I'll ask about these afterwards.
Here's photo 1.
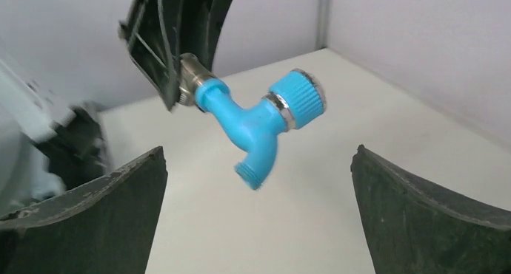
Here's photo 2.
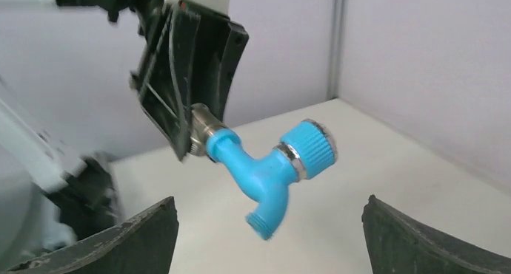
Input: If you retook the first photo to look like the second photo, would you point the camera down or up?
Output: up
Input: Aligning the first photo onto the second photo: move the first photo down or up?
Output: down
